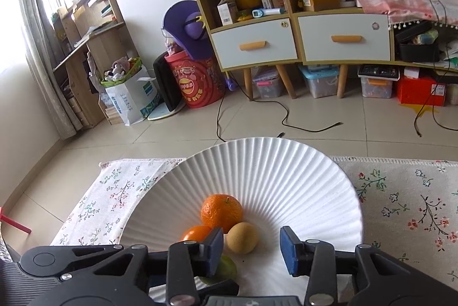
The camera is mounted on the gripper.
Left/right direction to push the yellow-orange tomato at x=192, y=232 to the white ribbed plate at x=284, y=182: right.
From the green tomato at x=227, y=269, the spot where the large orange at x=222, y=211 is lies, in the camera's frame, 0.3 in to the left, 1.6 in up and 1.2 in forward.
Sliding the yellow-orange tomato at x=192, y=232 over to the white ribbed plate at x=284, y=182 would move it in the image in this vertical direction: up.
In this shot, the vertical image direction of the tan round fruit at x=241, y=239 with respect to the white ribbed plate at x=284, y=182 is down.
